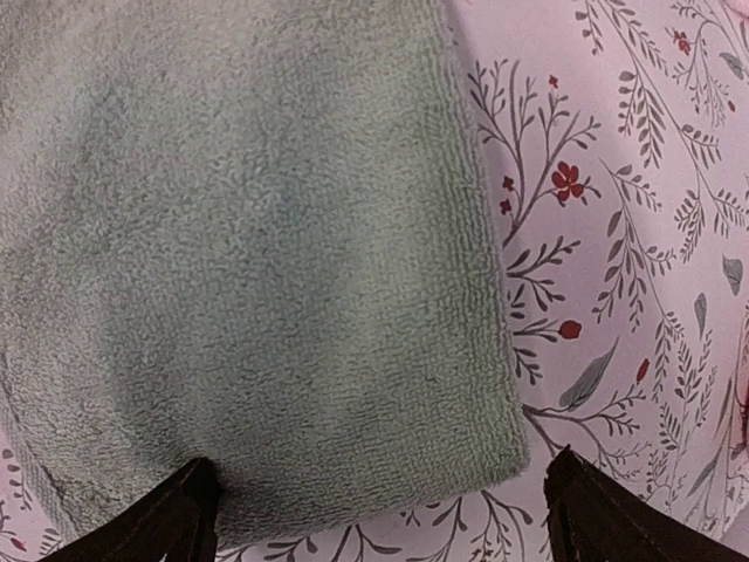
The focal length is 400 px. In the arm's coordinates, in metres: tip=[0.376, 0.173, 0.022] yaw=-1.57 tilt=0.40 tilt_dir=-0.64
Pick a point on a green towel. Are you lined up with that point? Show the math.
Green towel: pixel (251, 275)
Going straight down, the gripper lands at: (376, 470)
Error right in the picture ~ -0.028 m
Error up in the picture ~ 0.054 m
Picture right, in the arm's axes = (cos(yaw), sin(yaw)) = (cos(-1.57), sin(-1.57)) = (0.001, -1.000)
Picture up, in the arm's axes = (-sin(yaw), cos(yaw)) = (1.000, 0.001)
Move = error right * picture right + error up * picture up = -0.028 * (0.001, -1.000) + 0.054 * (1.000, 0.001) = (0.054, 0.028) m
New position = tip + move = (0.376, 0.173) + (0.054, 0.028) = (0.430, 0.201) m
Length of the move = sqrt(0.054**2 + 0.028**2) = 0.061 m
Lined up (within 0.02 m)? 0.061 >= 0.02, so no
